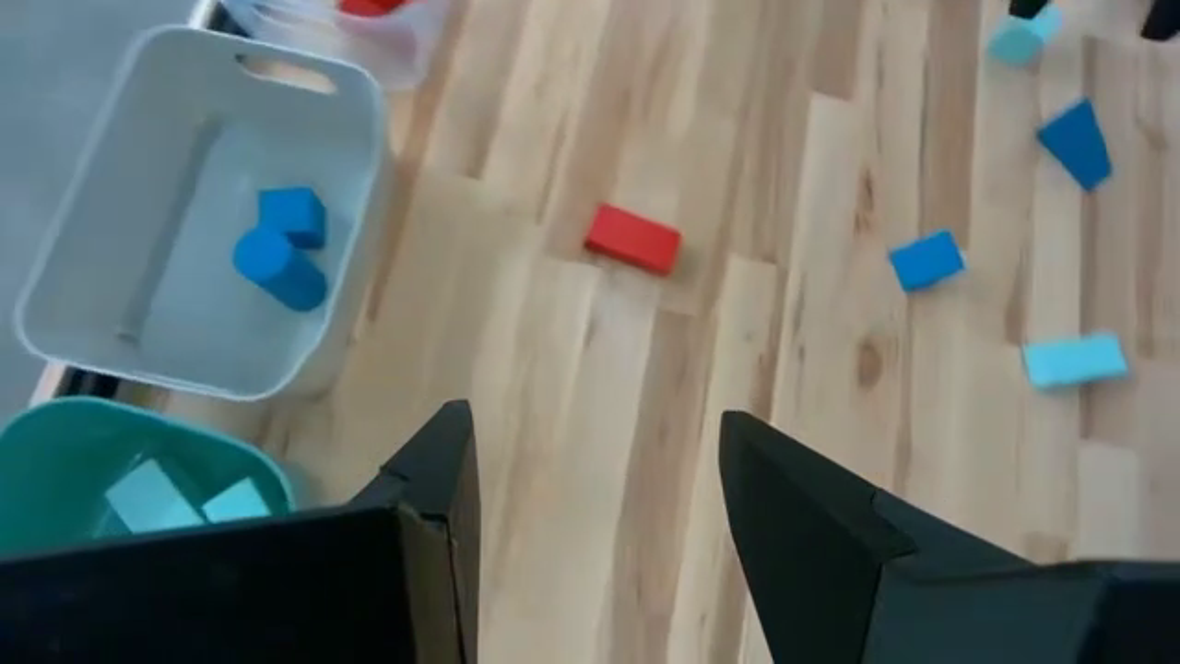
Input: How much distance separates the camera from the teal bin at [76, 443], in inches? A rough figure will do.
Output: Looks like 12 inches.
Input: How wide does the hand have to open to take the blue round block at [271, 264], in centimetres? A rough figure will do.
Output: It's about 3 centimetres across.
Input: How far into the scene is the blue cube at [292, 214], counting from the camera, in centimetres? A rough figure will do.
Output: Maybe 36 centimetres.
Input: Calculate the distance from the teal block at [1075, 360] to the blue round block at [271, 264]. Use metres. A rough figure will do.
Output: Just about 0.52 metres.
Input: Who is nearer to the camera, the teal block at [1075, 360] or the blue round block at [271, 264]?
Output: It looks like the blue round block is nearer.
